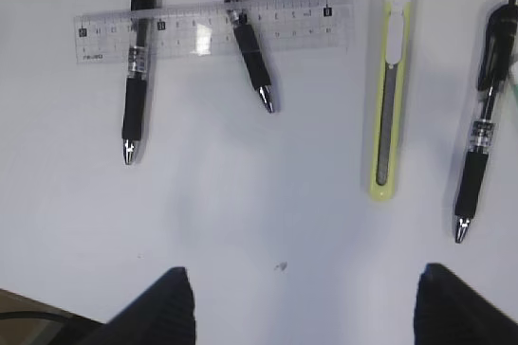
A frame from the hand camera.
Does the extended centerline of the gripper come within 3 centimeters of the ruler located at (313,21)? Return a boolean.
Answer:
False
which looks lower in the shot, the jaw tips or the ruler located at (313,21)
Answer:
In the shot, the jaw tips appear lower than the ruler located at (313,21).
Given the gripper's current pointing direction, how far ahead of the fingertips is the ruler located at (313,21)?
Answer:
Roughly 18.5 centimeters ahead of the tips.
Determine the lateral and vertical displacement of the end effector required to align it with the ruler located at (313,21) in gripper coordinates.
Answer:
Move the gripper 1.1 centimeters to the right and 4.6 centimeters up.
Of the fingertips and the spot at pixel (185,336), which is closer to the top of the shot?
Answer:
The fingertips are closer to the top edge than the spot at pixel (185,336).
